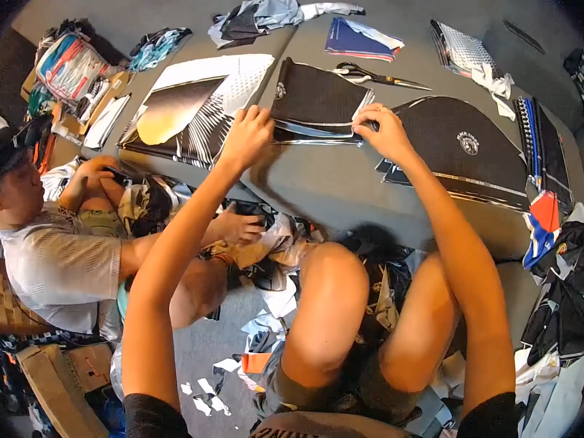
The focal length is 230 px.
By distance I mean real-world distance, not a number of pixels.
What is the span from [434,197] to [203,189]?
33.6cm

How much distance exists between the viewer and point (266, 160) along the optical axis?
0.444m

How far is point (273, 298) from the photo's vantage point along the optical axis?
2.441 ft

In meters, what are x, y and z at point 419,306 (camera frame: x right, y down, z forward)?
(0.185, 0.126, 0.270)

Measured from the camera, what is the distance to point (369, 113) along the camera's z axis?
34.6cm

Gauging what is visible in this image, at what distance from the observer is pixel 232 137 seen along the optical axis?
35.4cm

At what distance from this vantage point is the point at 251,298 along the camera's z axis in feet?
2.566

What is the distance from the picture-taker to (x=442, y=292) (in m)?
0.254

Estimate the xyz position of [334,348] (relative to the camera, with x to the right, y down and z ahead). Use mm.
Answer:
(61, 184, 278)

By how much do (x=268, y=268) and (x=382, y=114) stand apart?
606mm

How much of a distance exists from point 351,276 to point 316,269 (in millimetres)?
48

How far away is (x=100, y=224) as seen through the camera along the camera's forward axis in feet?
1.901

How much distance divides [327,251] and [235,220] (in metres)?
0.411

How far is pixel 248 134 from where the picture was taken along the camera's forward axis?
1.149 feet

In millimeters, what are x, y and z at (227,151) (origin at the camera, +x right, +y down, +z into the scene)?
(-108, -114, 354)

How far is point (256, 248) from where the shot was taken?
2.357 feet

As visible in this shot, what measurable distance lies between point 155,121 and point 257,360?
87.2cm

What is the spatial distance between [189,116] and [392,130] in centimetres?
50.6
